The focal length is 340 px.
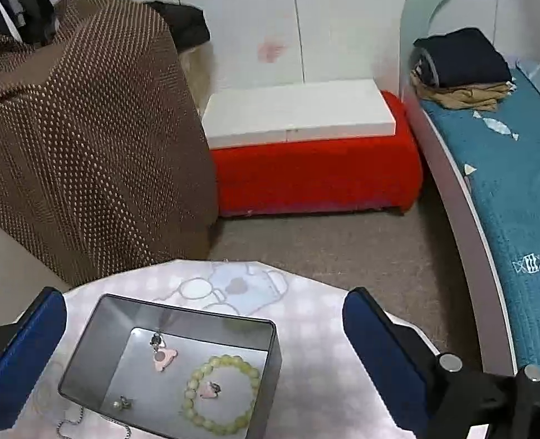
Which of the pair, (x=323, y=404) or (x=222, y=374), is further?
(x=222, y=374)

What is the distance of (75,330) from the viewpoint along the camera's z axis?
0.989 ft

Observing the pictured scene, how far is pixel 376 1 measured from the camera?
972 mm

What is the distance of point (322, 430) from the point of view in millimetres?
228

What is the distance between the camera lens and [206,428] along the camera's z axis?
0.233 m

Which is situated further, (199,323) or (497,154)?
(497,154)

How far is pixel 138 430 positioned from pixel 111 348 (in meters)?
0.078

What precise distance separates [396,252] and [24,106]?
114.3cm

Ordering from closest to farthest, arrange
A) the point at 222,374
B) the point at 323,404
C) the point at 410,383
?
1. the point at 410,383
2. the point at 323,404
3. the point at 222,374

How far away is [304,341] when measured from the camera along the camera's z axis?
11.08 inches

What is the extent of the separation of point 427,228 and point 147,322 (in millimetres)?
1146

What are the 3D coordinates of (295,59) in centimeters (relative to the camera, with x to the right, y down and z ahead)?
(11.0, -57.5, 115.9)

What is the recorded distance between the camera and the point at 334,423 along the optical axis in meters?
0.231

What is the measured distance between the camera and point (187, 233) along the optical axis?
0.938 m

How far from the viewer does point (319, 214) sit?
1293 mm

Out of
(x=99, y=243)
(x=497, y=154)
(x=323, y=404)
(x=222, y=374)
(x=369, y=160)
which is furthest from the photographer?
(x=369, y=160)

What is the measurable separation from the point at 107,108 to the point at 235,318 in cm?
53.7

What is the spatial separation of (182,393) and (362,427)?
0.486ft

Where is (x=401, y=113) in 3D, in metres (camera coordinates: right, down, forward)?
(0.482, -0.359, 1.124)

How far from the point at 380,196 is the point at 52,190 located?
1002 millimetres

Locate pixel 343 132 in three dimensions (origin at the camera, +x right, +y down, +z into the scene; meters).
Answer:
(0.232, -0.260, 1.025)

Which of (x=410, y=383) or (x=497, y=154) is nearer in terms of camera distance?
(x=410, y=383)

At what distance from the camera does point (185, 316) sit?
0.795ft
